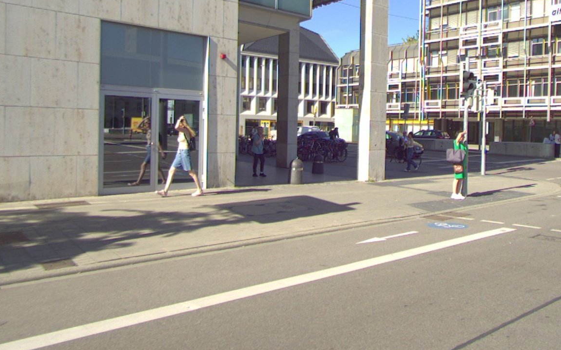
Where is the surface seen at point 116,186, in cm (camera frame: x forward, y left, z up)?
(1214, 400, -25)

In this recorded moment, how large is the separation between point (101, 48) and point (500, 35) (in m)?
50.0

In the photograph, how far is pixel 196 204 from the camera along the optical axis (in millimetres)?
9618

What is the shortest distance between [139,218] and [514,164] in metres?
20.8

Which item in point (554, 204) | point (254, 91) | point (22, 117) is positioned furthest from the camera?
point (254, 91)

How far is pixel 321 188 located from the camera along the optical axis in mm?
12372

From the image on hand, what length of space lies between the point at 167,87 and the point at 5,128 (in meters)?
3.31

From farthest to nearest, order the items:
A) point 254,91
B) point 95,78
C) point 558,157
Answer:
point 254,91 → point 558,157 → point 95,78

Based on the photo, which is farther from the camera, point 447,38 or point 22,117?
point 447,38

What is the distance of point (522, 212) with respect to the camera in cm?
981

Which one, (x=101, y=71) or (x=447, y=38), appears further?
(x=447, y=38)

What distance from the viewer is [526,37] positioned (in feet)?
157

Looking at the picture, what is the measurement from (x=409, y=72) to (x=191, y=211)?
59.0 metres

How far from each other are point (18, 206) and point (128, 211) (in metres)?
1.90

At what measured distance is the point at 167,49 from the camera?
11.0 meters

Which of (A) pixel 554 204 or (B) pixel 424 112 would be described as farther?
(B) pixel 424 112

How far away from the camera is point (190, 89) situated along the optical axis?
1143 centimetres

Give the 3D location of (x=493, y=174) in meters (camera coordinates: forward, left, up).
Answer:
(18.19, -8.22, 0.00)

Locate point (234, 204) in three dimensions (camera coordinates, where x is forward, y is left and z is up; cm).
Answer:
(973, 89, -56)

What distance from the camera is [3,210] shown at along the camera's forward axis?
845 cm

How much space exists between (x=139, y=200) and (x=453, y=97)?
5072 centimetres

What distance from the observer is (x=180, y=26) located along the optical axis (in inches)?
435

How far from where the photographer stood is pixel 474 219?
9.03 meters
